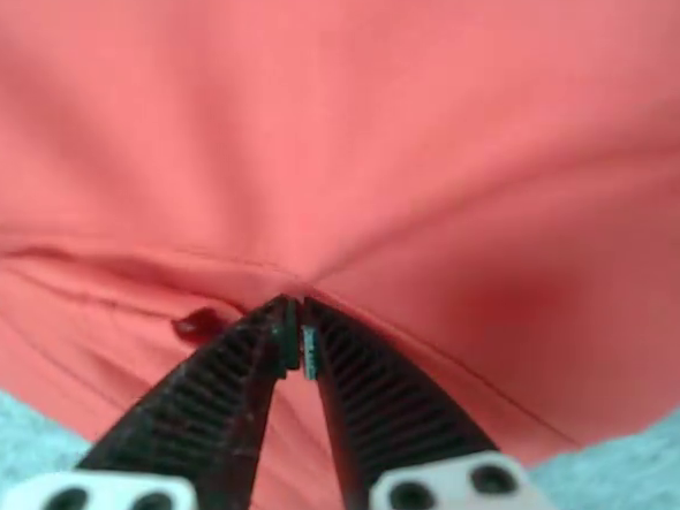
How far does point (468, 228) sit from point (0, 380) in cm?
12.8

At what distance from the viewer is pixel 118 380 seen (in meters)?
0.137

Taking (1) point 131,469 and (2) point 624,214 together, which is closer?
(1) point 131,469

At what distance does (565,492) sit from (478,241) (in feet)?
0.274

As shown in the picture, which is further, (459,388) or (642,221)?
(459,388)

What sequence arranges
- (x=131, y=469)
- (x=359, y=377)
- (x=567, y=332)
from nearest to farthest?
(x=131, y=469)
(x=359, y=377)
(x=567, y=332)

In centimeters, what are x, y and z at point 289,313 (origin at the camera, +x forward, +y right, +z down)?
(12.4, -1.2, 1.4)

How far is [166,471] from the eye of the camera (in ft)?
0.266

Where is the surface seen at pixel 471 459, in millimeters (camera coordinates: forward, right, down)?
(81, 20, 31)

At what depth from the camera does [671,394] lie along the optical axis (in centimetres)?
13.1

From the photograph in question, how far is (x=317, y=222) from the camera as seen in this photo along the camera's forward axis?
0.123m

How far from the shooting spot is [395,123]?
11.1cm

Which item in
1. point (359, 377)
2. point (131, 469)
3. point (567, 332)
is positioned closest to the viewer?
point (131, 469)

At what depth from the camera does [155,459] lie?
0.083m

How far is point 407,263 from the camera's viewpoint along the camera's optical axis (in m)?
0.126

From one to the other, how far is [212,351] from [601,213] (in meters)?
0.087

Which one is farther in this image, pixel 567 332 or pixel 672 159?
pixel 567 332

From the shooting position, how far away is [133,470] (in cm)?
8.0

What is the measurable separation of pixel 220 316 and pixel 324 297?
26 mm

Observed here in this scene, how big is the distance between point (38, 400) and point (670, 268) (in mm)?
160

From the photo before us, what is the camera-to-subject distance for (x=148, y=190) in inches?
4.74

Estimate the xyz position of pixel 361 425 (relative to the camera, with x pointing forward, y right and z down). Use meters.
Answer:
(0.092, 0.004, 0.030)
